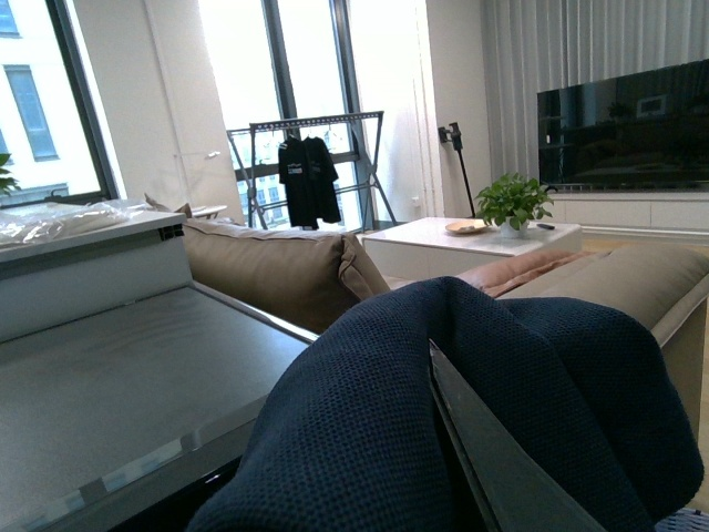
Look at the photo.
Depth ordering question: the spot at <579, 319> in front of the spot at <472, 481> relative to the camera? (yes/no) no
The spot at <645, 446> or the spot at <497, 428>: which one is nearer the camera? the spot at <497, 428>
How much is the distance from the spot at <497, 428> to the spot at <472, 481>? 12 mm
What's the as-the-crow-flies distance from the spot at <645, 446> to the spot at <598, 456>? 15 mm
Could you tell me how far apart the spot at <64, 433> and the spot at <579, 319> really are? 371 mm
